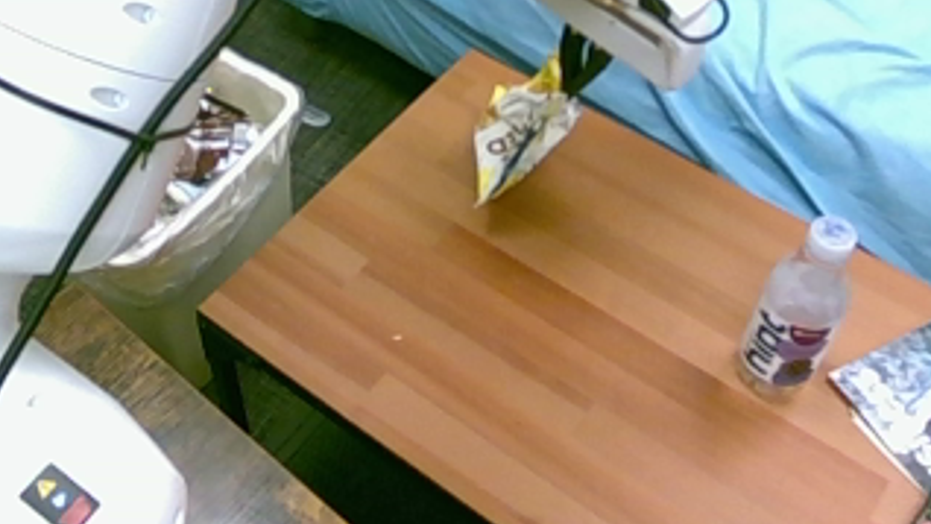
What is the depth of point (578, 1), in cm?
102.6
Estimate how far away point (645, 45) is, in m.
0.99
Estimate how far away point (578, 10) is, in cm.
103.1
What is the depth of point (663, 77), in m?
0.99
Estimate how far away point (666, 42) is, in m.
0.97
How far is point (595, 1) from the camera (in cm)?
101.0
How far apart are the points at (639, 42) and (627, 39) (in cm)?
1.2
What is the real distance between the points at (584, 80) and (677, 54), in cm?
13.7
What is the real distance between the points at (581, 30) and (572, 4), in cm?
3.2
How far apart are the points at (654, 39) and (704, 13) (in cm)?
4.7
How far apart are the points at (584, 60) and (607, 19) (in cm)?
7.0
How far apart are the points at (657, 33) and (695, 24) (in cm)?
3.4
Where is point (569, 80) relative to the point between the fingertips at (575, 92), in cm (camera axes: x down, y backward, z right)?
-1.1, 2.1, -0.9
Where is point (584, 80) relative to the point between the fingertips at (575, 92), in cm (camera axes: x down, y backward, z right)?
-1.0, 3.7, 0.2
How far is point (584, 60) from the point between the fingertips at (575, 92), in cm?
5.9
